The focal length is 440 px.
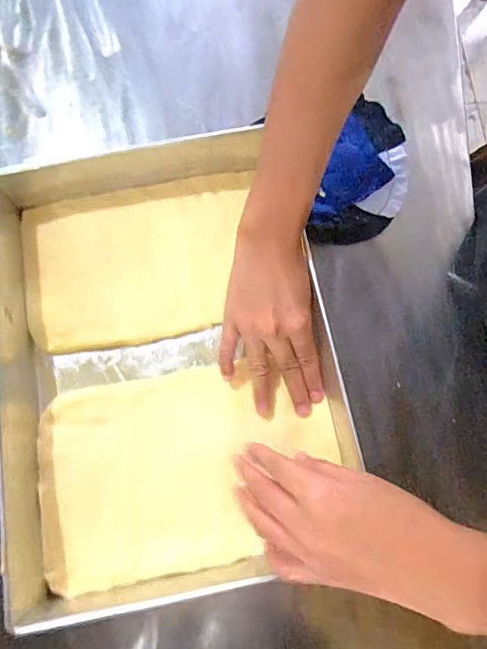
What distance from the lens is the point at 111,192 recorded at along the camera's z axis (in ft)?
1.453

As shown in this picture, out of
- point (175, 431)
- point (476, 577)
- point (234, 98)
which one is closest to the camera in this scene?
point (476, 577)

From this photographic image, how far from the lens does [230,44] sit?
505mm

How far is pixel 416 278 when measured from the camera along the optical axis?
0.445 m

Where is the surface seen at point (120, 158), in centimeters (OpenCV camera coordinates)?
(-11.3, -15.1, 40.4)

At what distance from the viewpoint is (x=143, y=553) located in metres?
0.356

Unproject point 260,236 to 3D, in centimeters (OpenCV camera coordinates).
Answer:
(1.3, -6.9, 34.5)

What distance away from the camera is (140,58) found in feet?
1.634

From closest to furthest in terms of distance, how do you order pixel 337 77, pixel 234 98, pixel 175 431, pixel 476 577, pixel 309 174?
pixel 476 577, pixel 337 77, pixel 309 174, pixel 175 431, pixel 234 98

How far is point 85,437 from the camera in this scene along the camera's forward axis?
37.6 cm

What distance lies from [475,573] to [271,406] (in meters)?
0.197

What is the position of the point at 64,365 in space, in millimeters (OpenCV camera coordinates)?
(-163, 37, 401)

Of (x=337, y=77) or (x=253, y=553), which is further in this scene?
(x=253, y=553)

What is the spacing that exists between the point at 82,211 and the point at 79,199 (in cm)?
1.4

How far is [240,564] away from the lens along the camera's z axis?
35.2 cm

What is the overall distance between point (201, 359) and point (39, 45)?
0.405 meters

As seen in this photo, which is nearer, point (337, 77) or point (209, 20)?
point (337, 77)

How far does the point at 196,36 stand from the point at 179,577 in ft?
1.783

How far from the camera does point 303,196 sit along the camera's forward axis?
340 millimetres

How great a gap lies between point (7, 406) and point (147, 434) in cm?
13.0

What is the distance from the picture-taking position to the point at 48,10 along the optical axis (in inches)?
20.01

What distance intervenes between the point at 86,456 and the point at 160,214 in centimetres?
24.0
